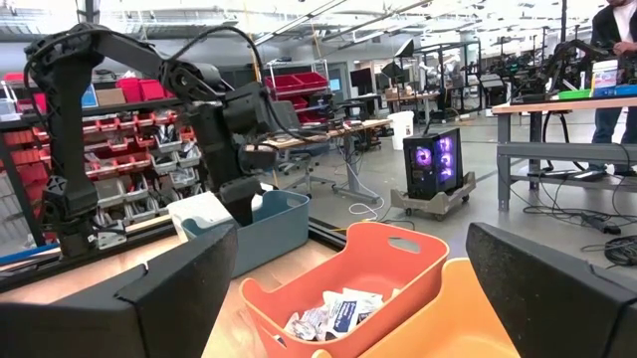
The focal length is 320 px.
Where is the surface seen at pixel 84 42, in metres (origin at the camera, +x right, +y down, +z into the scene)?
(-0.369, -0.217, 0.499)

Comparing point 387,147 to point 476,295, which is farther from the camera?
point 387,147

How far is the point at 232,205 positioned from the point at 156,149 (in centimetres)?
165.0

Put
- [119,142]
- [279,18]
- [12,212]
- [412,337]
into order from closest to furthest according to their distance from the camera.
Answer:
1. [412,337]
2. [119,142]
3. [12,212]
4. [279,18]

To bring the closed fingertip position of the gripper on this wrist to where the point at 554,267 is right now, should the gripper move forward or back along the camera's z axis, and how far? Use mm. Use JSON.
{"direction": "back", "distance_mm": 38}

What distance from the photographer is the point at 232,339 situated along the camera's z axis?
1.241ft

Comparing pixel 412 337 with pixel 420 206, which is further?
pixel 420 206

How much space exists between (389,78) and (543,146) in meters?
3.420

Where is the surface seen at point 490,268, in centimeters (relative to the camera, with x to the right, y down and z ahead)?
(5.0, 2.6, 9.3)

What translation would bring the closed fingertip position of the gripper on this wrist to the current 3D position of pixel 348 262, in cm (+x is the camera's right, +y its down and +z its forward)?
(2.9, 9.3, 32.9)

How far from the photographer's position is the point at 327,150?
171.58 inches

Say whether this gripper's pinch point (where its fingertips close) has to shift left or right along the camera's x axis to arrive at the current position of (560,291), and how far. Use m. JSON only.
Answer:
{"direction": "right", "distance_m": 0.042}

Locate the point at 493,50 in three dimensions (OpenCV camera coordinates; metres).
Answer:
(2.627, -1.972, 4.832)

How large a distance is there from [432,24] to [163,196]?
4.702 meters

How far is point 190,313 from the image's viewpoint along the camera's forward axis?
0.252 ft

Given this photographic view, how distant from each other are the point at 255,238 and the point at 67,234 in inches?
16.14

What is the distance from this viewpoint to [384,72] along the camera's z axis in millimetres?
4885

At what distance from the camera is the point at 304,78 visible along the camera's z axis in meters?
4.005

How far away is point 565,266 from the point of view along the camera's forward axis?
0.234 ft

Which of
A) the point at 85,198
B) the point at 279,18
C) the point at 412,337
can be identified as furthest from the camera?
the point at 279,18

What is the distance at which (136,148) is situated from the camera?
1869 mm

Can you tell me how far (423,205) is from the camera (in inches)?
93.51

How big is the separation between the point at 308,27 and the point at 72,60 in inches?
189.33

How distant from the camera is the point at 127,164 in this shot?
1842 mm

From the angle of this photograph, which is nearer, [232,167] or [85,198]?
[232,167]

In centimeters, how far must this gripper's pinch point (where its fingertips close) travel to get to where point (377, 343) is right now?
20.0

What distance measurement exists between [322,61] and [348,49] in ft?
1.616
